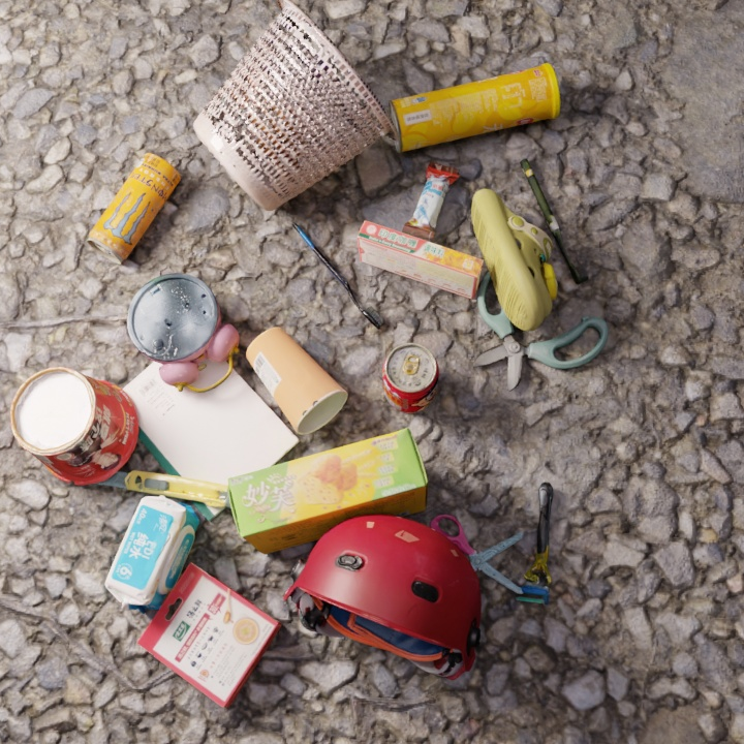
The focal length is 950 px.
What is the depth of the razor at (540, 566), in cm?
110.2
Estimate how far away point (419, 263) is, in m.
1.171
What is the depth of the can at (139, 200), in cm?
126.2
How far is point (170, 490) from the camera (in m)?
1.162
